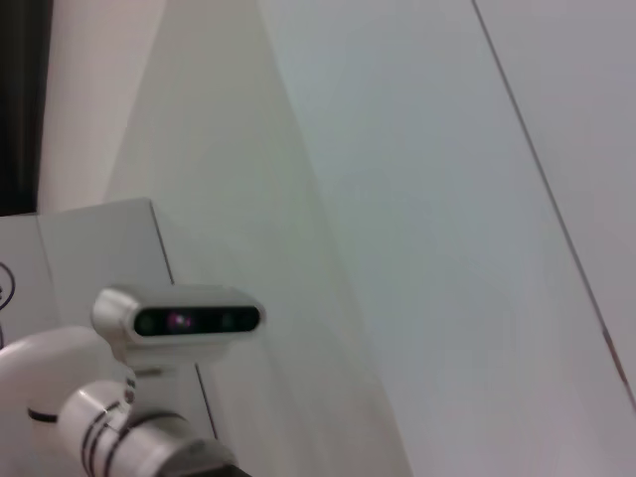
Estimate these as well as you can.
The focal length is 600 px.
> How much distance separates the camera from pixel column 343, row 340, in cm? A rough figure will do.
107 centimetres
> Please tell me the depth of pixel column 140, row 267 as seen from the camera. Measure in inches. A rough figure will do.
68 inches
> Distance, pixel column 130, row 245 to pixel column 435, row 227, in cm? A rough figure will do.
122 centimetres
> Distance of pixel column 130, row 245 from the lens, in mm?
1717 millimetres
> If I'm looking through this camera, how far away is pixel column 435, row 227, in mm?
704 millimetres
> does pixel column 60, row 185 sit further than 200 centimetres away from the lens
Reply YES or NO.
YES
